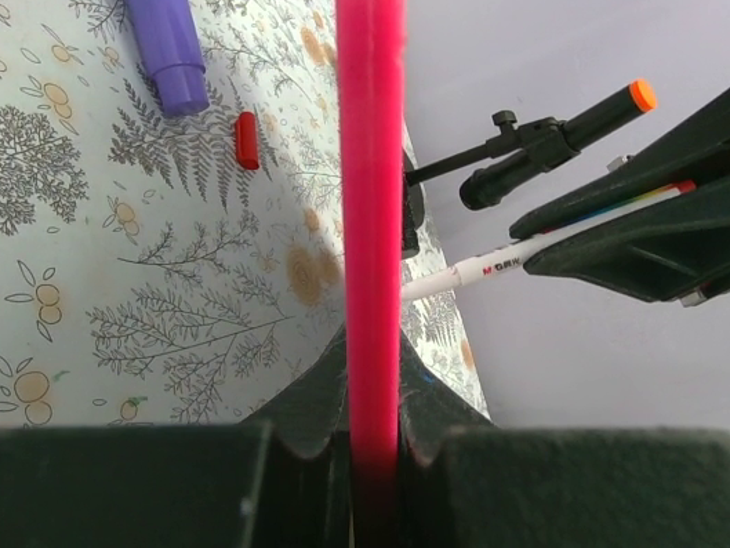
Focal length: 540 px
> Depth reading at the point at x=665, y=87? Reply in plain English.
I'd say 0.662 metres.
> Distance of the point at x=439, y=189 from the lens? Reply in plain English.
Estimated at 0.781 metres.
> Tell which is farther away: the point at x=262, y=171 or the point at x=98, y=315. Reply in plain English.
My answer is the point at x=262, y=171.
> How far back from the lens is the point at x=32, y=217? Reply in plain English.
About 0.219 metres.
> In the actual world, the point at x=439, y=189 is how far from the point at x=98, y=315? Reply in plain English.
They're about 0.608 metres apart.
